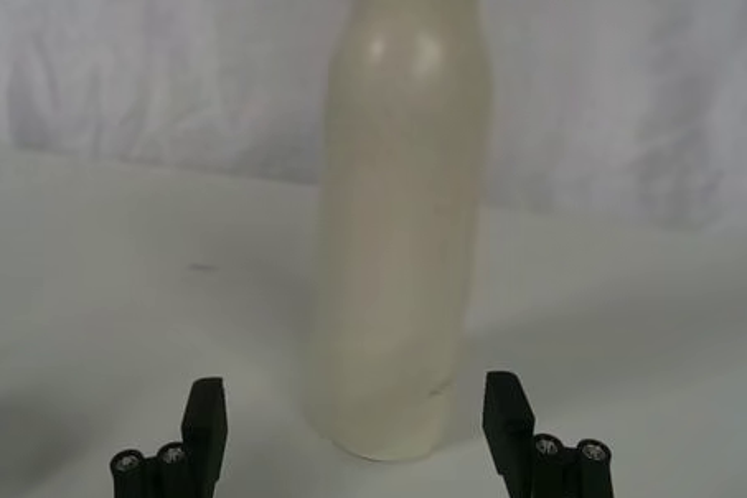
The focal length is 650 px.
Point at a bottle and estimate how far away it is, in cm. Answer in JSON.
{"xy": [408, 108], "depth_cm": 23.1}
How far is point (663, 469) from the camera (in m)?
0.287
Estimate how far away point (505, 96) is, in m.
0.570
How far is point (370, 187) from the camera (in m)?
0.248
